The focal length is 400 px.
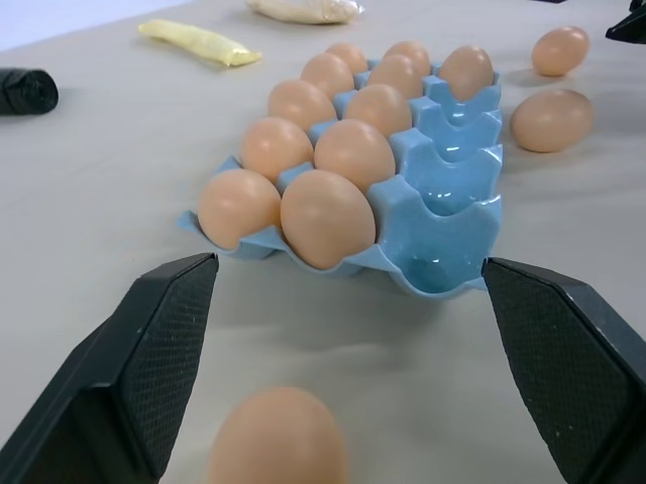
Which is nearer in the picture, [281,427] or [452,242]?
[281,427]

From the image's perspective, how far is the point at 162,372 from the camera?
0.068m

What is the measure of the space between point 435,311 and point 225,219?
0.331 feet

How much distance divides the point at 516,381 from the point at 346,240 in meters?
0.094

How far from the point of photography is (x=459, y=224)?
18.4cm

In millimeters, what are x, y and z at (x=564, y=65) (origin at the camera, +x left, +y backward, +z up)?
(-219, -356, 162)

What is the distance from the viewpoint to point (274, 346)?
6.56 inches

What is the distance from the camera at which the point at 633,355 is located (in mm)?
60

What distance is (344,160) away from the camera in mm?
196

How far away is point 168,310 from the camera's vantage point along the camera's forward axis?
0.234ft

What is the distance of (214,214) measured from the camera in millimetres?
177

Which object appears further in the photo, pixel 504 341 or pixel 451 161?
pixel 451 161

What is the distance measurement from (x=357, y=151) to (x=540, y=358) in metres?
0.139

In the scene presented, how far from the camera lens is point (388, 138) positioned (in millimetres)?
230

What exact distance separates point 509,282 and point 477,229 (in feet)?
0.310

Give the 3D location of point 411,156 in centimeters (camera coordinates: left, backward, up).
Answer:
(-4.8, -21.5, 4.7)

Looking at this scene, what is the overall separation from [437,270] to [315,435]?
4.11 inches

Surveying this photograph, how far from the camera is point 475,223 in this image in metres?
0.181

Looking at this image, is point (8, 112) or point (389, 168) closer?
point (389, 168)

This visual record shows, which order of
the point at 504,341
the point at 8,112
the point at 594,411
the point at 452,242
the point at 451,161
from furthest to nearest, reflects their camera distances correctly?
1. the point at 8,112
2. the point at 451,161
3. the point at 452,242
4. the point at 504,341
5. the point at 594,411

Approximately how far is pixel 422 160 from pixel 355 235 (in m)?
0.076

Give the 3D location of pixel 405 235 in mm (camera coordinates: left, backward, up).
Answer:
(-38, -186, 4)

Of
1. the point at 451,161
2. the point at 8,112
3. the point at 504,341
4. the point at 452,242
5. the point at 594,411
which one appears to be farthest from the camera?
the point at 8,112
